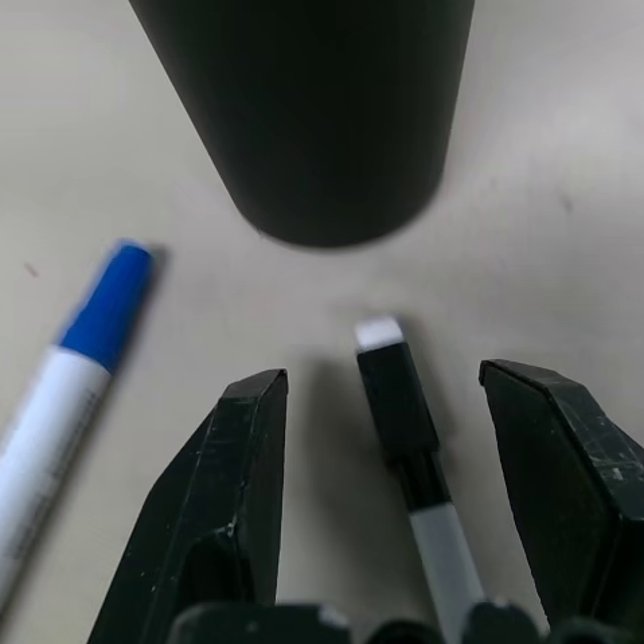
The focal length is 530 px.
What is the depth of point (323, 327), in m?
0.130
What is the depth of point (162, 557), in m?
0.060
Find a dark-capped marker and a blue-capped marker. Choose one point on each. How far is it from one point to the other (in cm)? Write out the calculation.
Dark-capped marker: at (401, 432), depth ≈ 11.0 cm
Blue-capped marker: at (41, 445), depth ≈ 11.3 cm
Difference across the image ≈ 7.7 cm
Depth difference = 11.3 - 11.0 = 0.3 cm
Total distance = √(difference across the image² + depth difference²) = √(7.7² + 0.3²) = 7.7 cm
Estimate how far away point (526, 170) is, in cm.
14.7
